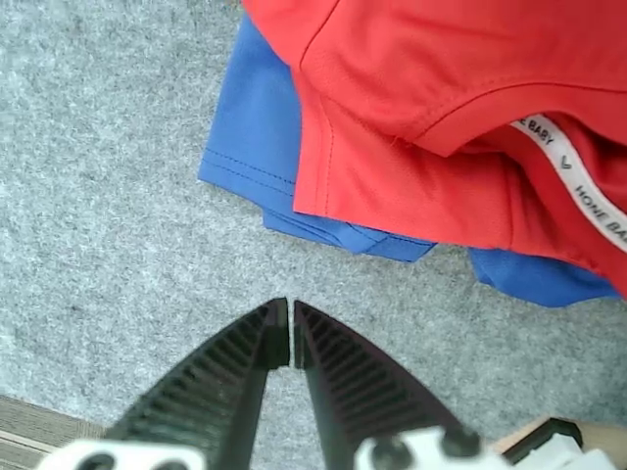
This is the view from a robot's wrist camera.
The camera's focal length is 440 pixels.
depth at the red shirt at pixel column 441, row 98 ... 16.2 cm
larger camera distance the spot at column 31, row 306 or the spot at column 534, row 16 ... the spot at column 31, row 306
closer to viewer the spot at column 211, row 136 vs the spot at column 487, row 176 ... the spot at column 487, row 176
